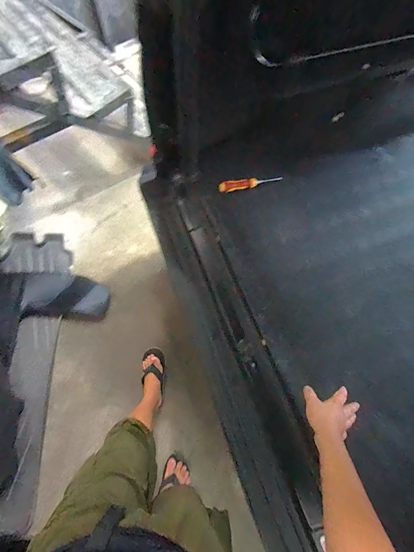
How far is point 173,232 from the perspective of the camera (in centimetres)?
105.6

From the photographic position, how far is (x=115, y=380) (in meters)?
1.276

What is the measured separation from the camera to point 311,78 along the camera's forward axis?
783mm

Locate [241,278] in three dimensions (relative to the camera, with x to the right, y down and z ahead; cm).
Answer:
(10.2, 0.9, 80.7)

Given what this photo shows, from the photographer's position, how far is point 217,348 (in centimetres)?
85.1

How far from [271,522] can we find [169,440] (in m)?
0.632

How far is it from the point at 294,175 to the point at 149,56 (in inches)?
21.04

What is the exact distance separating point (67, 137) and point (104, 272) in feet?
3.041

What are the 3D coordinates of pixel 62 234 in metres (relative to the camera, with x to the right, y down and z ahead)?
(-0.832, -0.237, 1.519)

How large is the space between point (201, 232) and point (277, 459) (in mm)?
712

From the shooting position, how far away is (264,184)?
887 mm

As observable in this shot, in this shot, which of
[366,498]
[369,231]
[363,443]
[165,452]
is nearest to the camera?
[366,498]

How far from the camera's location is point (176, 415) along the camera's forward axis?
1.267m

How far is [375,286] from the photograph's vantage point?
78.2cm

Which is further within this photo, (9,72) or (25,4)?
(25,4)

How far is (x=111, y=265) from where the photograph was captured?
1476mm

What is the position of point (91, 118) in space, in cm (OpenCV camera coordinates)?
(-53.9, -73.0, 124.1)

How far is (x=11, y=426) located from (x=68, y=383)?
298 millimetres

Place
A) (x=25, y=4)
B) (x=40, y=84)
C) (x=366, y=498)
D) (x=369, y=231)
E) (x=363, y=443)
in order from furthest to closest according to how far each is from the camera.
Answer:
(x=25, y=4)
(x=40, y=84)
(x=369, y=231)
(x=363, y=443)
(x=366, y=498)

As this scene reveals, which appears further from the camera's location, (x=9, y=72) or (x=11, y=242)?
(x=11, y=242)

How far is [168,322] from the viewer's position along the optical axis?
1.387 meters

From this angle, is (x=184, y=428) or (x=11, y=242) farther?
(x=11, y=242)

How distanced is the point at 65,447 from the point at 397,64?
72.38 inches
